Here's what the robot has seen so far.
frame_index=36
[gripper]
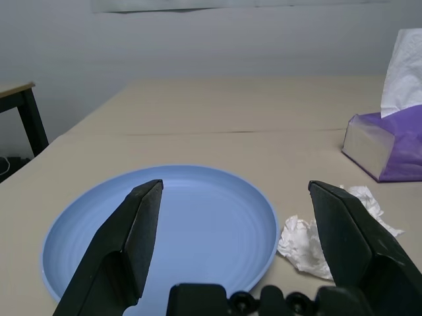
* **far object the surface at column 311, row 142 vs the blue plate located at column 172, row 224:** surface at column 311, row 142
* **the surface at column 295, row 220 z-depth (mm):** 234
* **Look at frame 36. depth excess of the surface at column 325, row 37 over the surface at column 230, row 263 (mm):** 1080
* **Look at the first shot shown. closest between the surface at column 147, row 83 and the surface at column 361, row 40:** surface at column 147, row 83
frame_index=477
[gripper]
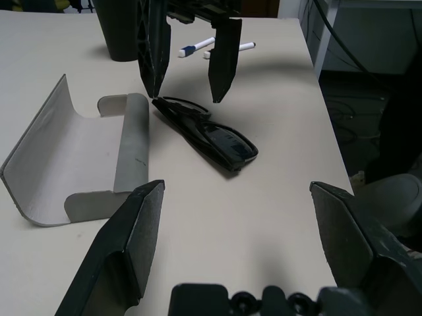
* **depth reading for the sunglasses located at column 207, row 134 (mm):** 242
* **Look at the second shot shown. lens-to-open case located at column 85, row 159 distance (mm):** 243
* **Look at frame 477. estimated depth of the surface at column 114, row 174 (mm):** 225
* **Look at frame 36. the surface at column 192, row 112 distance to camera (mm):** 602
